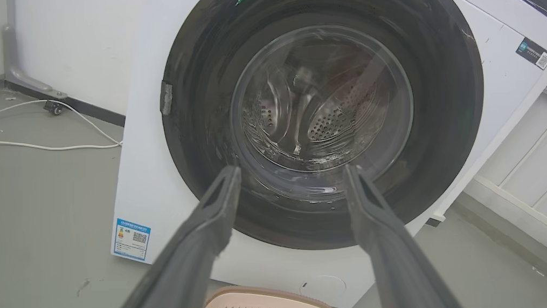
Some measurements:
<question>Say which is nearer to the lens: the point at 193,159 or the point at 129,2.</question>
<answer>the point at 193,159</answer>
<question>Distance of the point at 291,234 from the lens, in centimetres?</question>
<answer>about 50.5 centimeters</answer>
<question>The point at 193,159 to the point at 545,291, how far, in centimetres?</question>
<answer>about 169.3 centimeters</answer>
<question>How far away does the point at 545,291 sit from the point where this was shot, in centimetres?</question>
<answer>about 109.6 centimeters</answer>
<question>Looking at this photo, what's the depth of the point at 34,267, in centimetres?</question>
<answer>about 56.3 centimeters</answer>
